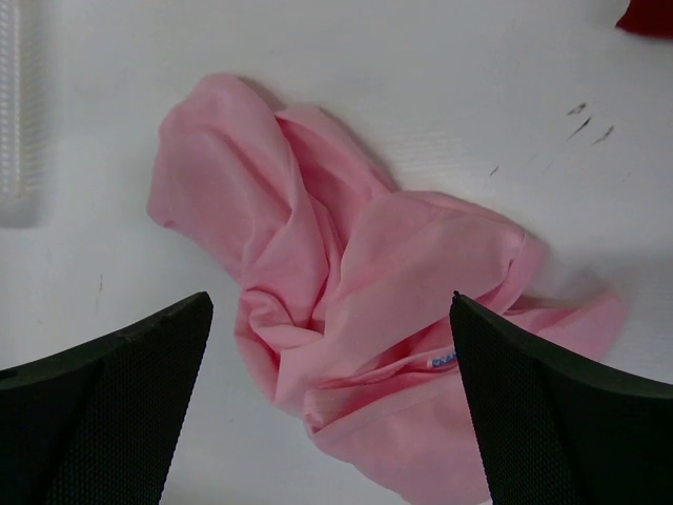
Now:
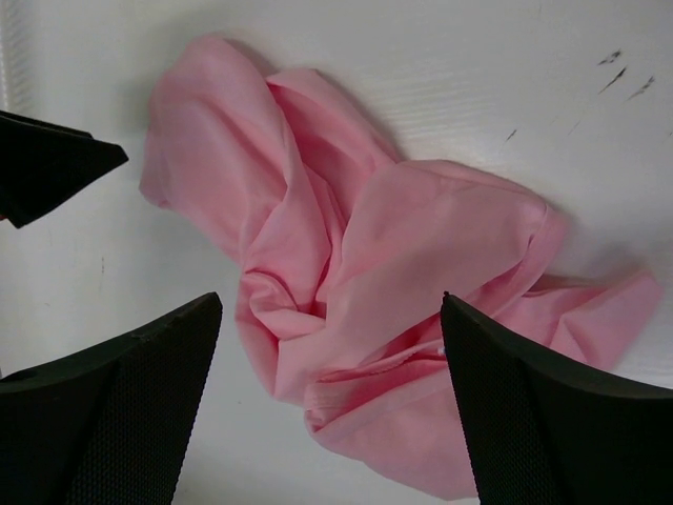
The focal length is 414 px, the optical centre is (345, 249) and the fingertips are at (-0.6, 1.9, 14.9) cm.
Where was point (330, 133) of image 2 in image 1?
[332, 164]
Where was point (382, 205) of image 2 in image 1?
[378, 229]
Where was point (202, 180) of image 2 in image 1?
[209, 203]
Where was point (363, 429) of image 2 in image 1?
[358, 432]
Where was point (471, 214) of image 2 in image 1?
[458, 239]
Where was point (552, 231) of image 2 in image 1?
[529, 257]
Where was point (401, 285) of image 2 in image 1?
[395, 301]
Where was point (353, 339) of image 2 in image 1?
[350, 348]
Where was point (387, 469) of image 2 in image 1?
[379, 471]
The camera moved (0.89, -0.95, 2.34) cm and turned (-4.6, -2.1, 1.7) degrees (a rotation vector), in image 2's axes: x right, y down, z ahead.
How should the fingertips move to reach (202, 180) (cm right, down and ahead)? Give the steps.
In image 1: (209, 203)
Lens distortion: small
With the camera's turn undone = (209, 203) rotated by (4.6, 2.1, -1.7) degrees = (222, 174)
Shift in x = 222 - 202 = 20 px
Pixels from centre = 222 - 345 = -123 px
Depth = (focal length · move right - pixels from centre · move ahead) / shift = (414 · 0.89 - (-123) · 2.34) / 20 = (368.46 - (-287.82)) / 20 = 656.28 / 20 = 32.8 cm
Right of the camera = (x - centre x) · depth / focal length = (202 - 345) · 32.8 / 414 = -11.3 cm
Down from the camera = (y - centre y) · depth / focal length = (180 - 249) · 32.8 / 414 = -5.5 cm
Offset = (right, down, depth) - fingertips = (-11.3, -5.5, 32.8) - (-0.6, 1.9, 14.9) = (-10.7, -7.4, 17.9) cm
Would the fingertips close on that exact spot? no
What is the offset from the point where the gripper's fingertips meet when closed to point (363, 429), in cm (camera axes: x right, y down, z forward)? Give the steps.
In image 1: (358, 432)
Lens distortion: small
With the camera's turn undone = (358, 432) rotated by (4.6, 2.1, -1.7) degrees = (377, 393)
Shift in y = 393 - 429 = -36 px
Pixels from centre = 393 - 249 = 144 px
Depth = (focal length · move down - pixels from centre · move ahead) / shift = (414 · (-0.95) - 144 · 2.34) / (-36) = (-393.3 - 336.96) / (-36) = -730.26 / (-36) = 20.3 cm
Right of the camera = (x - centre x) · depth / focal length = (363 - 345) · 20.3 / 414 = 0.9 cm
Down from the camera = (y - centre y) · depth / focal length = (429 - 249) · 20.3 / 414 = 8.8 cm
Offset = (right, down, depth) - fingertips = (0.9, 8.8, 20.3) - (-0.6, 1.9, 14.9) = (1.5, 6.9, 5.4) cm
Would the fingertips close on that exact spot? no
